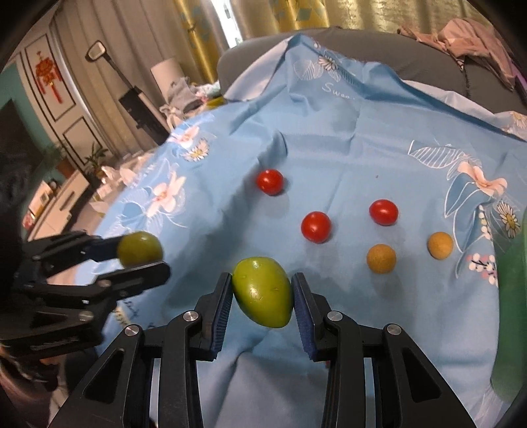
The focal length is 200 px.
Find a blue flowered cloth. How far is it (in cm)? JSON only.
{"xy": [350, 136], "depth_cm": 23.6}
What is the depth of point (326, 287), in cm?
16.1
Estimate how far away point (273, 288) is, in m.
0.102
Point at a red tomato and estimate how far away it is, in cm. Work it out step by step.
Position in the image: (315, 227)
Opposite edges: (302, 220), (330, 232)
Span in the image = √((330 - 302)² + (232 - 220)²) = 30 px
Real span ≈ 2.7 cm
Depth = focal length · real span / span in the image = 200 · 2.7 / 30 = 18.0 cm
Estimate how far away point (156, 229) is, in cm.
25.7
